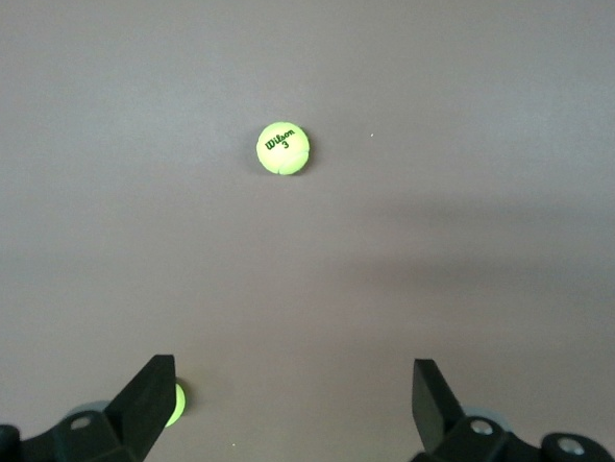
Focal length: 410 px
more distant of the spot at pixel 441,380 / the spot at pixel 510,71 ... The spot at pixel 510,71
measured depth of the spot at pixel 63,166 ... 59.0 cm
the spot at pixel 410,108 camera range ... 55.3 cm
